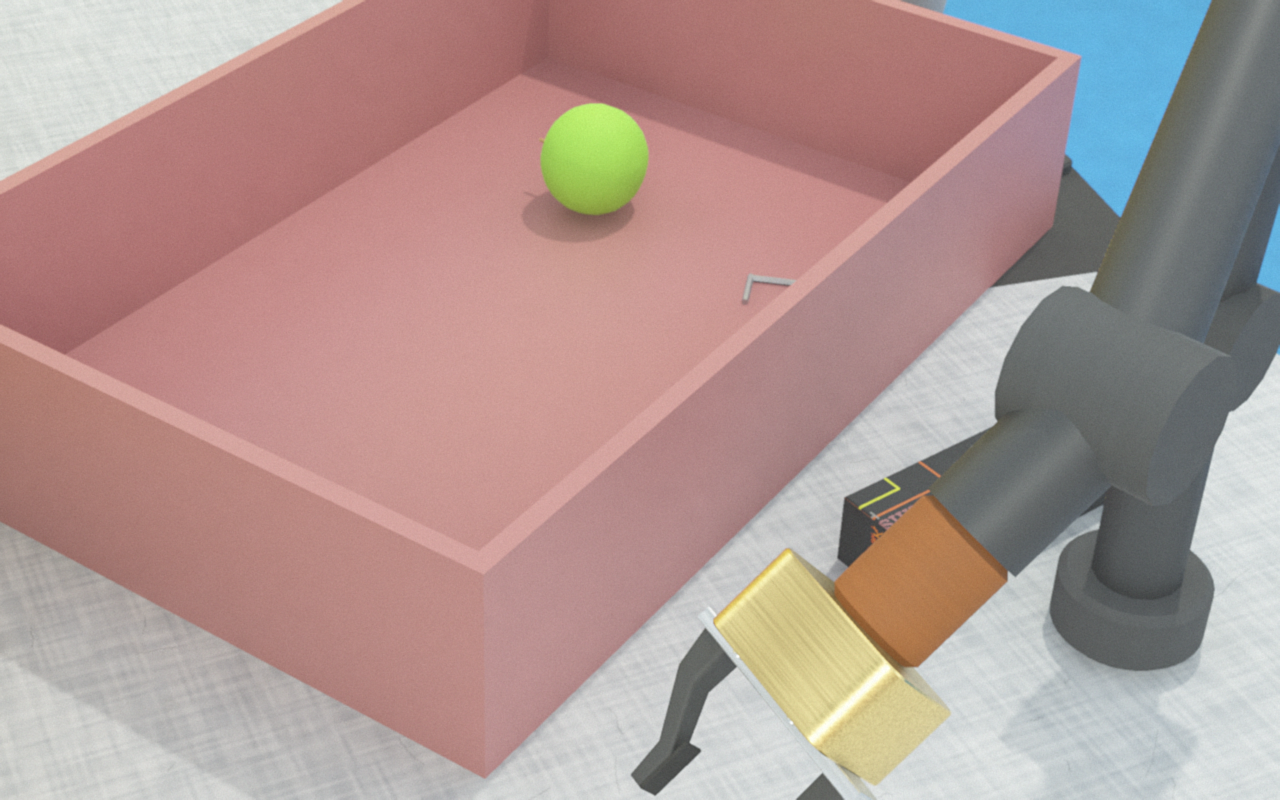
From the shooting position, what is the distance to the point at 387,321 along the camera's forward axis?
4.133 ft

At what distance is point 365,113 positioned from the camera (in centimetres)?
138.1

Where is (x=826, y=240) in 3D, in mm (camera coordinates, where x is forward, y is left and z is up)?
(1351, -117, 100)

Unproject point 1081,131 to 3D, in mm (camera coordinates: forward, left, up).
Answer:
(2915, -595, 362)

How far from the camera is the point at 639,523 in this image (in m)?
1.01

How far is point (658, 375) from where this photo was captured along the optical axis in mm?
1225

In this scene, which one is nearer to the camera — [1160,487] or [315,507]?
[1160,487]

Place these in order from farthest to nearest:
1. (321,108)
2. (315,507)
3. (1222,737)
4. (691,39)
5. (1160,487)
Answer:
(691,39) → (321,108) → (1222,737) → (315,507) → (1160,487)

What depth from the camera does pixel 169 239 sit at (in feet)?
4.14

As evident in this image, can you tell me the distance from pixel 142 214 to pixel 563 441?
28.2cm

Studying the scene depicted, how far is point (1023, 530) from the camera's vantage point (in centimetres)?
74.7

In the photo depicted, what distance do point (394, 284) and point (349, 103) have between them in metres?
0.14

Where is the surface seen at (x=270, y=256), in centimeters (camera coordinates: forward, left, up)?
(131.3, 22.4, 8.7)

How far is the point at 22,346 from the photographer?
3.352ft

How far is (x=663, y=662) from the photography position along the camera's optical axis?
1.04 metres

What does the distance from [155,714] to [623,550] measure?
8.99 inches

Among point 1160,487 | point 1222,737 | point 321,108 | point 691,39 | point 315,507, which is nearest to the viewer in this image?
point 1160,487

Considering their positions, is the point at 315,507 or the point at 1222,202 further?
the point at 315,507

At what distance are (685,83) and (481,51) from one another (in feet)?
0.46

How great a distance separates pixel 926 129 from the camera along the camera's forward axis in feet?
4.55

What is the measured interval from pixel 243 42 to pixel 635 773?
0.90 meters

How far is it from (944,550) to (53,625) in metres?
0.49

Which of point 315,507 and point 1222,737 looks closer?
point 315,507
